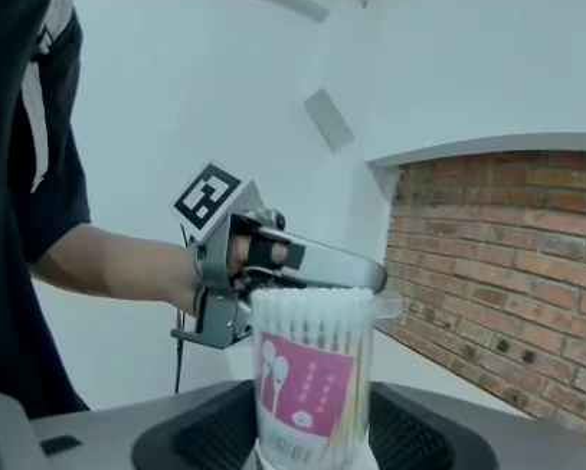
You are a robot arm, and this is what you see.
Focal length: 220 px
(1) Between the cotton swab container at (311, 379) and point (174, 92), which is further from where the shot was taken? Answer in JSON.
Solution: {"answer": "point (174, 92)"}
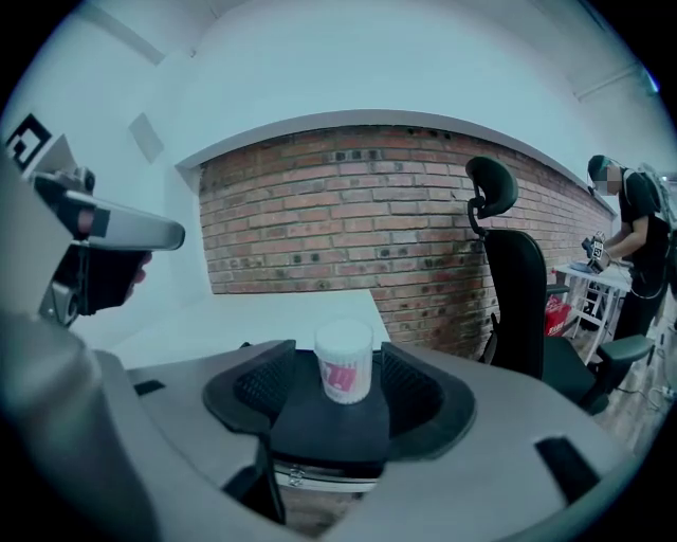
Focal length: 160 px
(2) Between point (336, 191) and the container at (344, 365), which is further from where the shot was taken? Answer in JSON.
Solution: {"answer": "point (336, 191)"}
